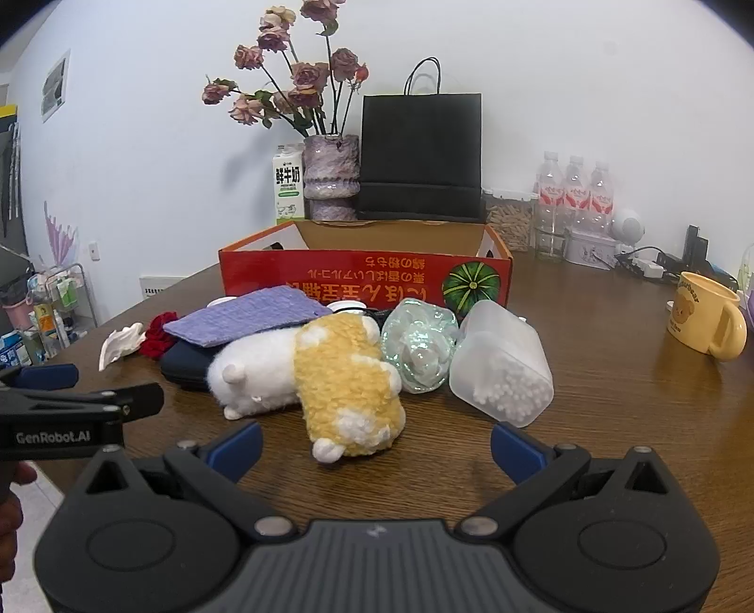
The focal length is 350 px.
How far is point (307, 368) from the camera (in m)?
0.212
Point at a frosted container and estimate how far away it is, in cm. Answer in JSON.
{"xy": [501, 373], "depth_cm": 20.6}
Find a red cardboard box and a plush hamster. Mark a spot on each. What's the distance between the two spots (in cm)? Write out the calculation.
Red cardboard box: pixel (448, 264), depth ≈ 34.0 cm
Plush hamster: pixel (347, 388), depth ≈ 19.1 cm
Difference across the image ≈ 13.4 cm
Depth difference = 34.0 - 19.1 = 14.9 cm
Total distance = sqrt(difference across the image^2 + depth difference^2) = sqrt(13.4^2 + 14.9^2) = 20.0 cm
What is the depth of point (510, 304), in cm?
40.8
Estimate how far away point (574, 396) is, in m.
0.243
